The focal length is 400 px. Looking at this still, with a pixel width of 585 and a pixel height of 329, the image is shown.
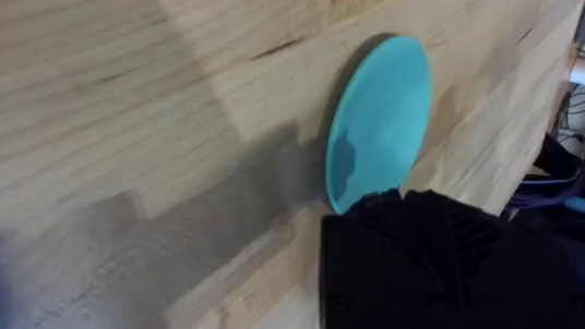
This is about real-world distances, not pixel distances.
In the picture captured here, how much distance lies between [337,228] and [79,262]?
8.9cm

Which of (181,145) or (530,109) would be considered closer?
(181,145)

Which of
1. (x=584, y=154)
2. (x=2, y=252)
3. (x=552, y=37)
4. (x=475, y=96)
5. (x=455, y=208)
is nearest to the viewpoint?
(x=2, y=252)

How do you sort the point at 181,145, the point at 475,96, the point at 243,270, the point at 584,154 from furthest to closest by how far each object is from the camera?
1. the point at 584,154
2. the point at 475,96
3. the point at 243,270
4. the point at 181,145

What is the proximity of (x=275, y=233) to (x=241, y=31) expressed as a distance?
3.95 inches

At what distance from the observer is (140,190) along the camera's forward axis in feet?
0.448

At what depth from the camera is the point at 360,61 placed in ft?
0.693

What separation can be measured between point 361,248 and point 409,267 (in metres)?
0.018

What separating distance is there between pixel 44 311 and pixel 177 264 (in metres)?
0.046

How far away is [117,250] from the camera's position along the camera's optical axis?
137mm

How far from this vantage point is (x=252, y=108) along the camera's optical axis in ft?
0.535

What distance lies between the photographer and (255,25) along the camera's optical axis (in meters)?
0.152

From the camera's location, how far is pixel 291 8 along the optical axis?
162 millimetres

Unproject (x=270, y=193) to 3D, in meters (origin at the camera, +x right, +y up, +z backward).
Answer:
(-0.010, -0.014, -0.188)

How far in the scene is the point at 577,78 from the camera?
1.891 metres

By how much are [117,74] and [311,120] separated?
9.7 centimetres

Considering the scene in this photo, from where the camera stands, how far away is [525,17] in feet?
1.396

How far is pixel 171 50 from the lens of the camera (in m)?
0.129

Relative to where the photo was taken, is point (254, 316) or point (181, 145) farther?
point (254, 316)

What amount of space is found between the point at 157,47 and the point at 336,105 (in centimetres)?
10.4

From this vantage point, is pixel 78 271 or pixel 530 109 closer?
pixel 78 271

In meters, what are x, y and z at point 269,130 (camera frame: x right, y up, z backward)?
(-0.010, 0.015, -0.174)

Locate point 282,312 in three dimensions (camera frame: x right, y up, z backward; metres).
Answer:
(-0.006, -0.086, -0.230)
